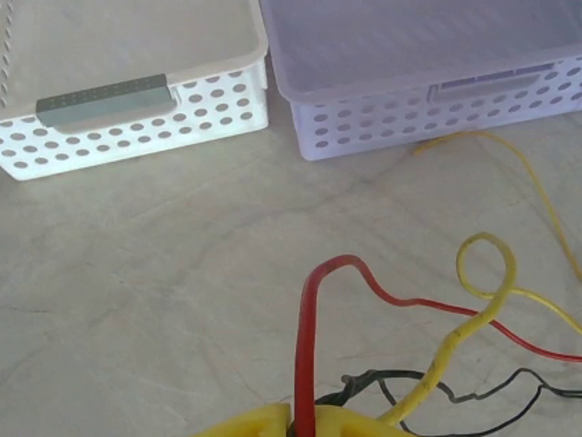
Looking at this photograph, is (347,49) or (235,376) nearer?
(235,376)

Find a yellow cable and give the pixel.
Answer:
(503, 293)

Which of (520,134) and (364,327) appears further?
(520,134)

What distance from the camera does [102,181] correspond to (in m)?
0.396

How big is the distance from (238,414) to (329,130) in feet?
0.601

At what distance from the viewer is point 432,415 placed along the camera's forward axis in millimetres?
302

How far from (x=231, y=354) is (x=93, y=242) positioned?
127mm

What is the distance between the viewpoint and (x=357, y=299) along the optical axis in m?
0.338

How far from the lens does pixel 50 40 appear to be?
0.463m

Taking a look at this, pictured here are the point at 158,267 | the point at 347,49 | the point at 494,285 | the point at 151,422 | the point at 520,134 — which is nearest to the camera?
the point at 151,422

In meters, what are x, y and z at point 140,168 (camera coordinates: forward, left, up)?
(0.399, 0.110, 0.037)

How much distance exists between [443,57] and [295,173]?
0.499ft

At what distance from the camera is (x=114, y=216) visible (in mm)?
381

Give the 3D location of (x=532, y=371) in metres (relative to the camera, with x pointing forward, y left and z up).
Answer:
(0.308, -0.140, -0.088)

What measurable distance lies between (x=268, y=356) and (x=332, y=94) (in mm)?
159

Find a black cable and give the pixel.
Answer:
[491,396]

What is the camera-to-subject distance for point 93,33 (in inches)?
18.23

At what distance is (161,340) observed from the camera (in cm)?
33.6

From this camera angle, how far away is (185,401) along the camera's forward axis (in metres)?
0.318

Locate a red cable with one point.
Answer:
(308, 325)
